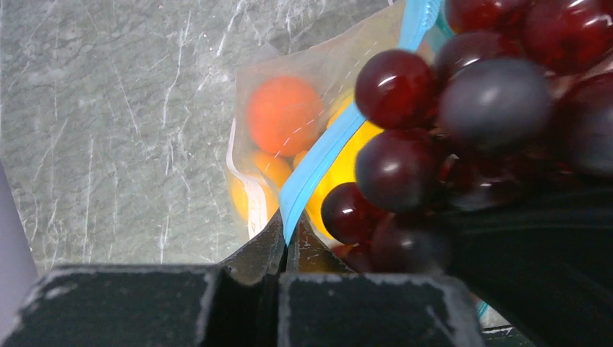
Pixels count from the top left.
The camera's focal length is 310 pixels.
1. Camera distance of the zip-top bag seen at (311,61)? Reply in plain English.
In this image, the depth of the zip-top bag seen at (311,61) is roughly 13.0 in.
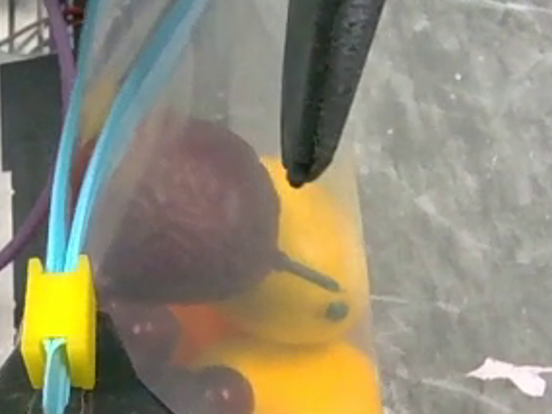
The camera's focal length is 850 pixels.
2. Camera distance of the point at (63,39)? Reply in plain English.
In this image, the depth of the point at (63,39) is roughly 17.5 in.
